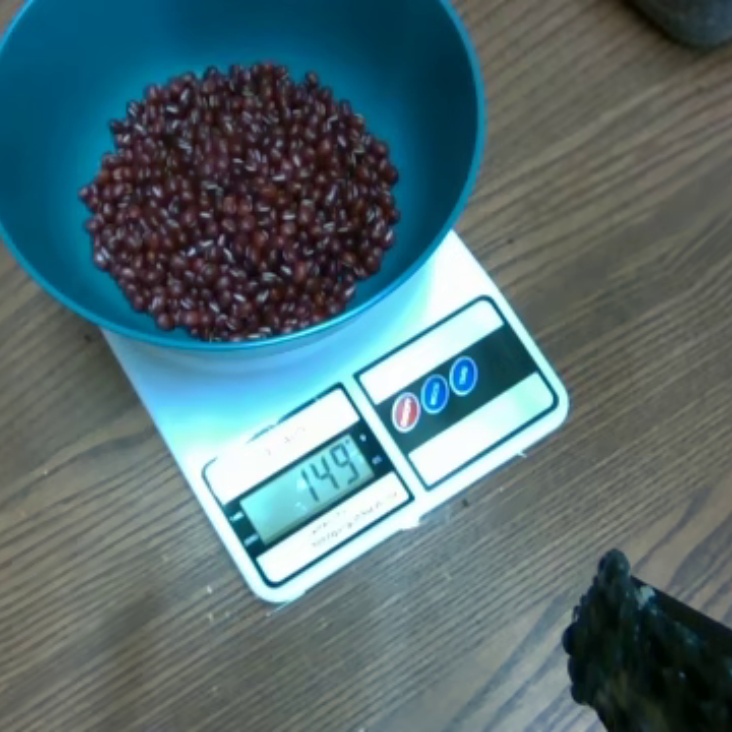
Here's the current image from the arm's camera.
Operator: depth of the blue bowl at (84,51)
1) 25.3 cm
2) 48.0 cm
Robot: 1
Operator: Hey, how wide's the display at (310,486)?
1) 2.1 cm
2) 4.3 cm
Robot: 1
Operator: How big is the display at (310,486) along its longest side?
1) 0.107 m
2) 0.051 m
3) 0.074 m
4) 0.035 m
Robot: 2
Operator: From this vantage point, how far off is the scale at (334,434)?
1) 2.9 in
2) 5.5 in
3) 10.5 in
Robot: 3
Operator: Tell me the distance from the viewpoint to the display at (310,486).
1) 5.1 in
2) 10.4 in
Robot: 2
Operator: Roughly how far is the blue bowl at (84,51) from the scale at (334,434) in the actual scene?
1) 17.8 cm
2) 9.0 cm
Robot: 1
